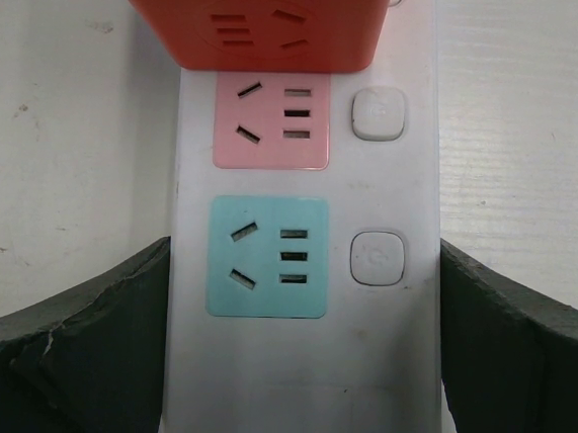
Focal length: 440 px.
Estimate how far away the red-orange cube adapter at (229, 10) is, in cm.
10.1
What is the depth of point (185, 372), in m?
0.117
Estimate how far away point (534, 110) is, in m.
0.163
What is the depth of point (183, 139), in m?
0.126
